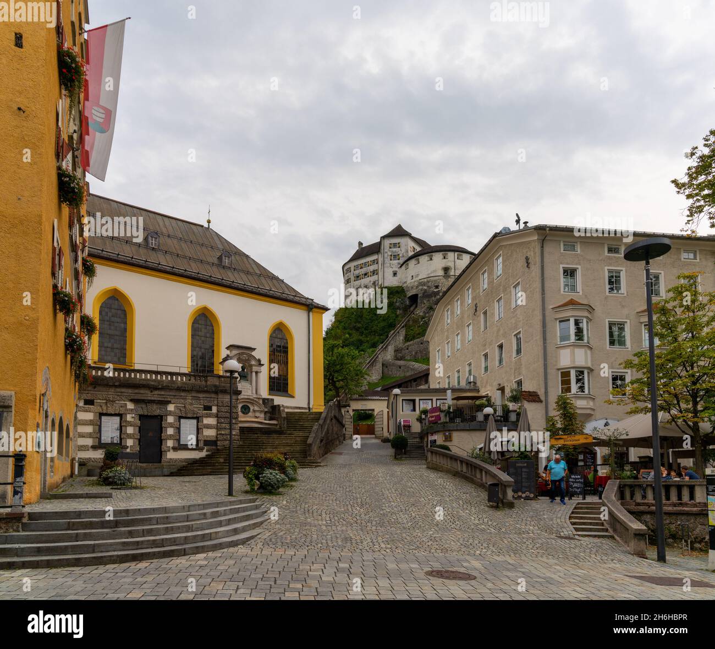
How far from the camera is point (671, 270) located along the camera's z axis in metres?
37.0

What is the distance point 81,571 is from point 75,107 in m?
13.3

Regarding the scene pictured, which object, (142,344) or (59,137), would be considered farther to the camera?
(142,344)

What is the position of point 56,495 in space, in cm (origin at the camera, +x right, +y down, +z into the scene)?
(-673, 382, 1535)

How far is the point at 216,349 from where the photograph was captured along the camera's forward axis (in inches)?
1620

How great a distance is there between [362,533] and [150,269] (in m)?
26.7

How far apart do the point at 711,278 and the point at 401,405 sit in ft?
71.8

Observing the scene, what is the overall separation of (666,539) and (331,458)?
17.5 m

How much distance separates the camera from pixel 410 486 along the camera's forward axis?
23.0 metres

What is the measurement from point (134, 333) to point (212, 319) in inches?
215

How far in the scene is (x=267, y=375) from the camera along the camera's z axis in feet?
144

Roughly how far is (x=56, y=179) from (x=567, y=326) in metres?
25.6

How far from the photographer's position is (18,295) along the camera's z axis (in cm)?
1378

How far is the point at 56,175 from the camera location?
52.9 feet

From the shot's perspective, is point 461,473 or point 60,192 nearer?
point 60,192

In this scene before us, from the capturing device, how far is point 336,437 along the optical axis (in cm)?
4156

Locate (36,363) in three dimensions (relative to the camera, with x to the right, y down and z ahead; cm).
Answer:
(-642, 77, 1370)

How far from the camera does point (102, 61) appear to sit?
19672 millimetres

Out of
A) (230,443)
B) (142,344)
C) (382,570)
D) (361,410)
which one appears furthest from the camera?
(361,410)

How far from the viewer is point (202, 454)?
96.9 ft

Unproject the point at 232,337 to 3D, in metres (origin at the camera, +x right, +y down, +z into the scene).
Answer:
(-7.65, 0.81, 41.97)

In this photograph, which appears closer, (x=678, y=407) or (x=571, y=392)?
(x=678, y=407)

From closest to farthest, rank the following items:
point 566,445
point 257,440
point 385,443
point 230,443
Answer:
1. point 230,443
2. point 566,445
3. point 257,440
4. point 385,443
